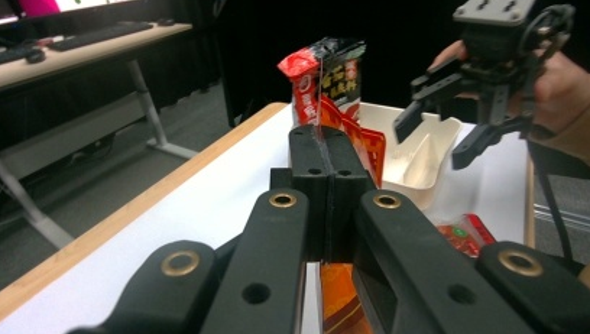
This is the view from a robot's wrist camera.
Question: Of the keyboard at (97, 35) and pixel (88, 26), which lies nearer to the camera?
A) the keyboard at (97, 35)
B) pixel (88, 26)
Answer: A

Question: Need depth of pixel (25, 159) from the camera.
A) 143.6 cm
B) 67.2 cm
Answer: A

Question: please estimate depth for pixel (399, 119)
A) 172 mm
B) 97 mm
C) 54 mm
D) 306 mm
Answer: D

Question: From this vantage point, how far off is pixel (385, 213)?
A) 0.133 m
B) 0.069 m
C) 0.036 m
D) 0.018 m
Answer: B

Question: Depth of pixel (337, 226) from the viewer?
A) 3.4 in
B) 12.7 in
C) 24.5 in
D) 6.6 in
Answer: A

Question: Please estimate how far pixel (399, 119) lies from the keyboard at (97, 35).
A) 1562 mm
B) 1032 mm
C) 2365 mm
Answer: A

